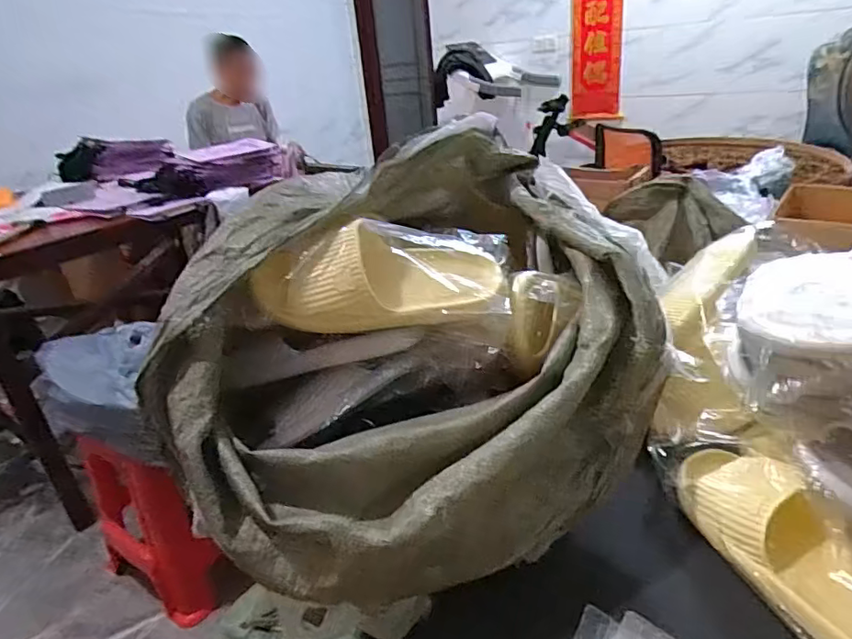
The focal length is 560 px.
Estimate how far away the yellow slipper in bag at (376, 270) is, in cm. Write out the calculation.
Opposite edges: (250, 292), (501, 265)
Actual span ≈ 24.5 cm
Apparent span = √((501 − 250)² + (292 − 265)²) = 252 px
Distance from the camera = focal length × actual span ÷ apparent span = 560 × 24.5 ÷ 252 = 54.4 cm
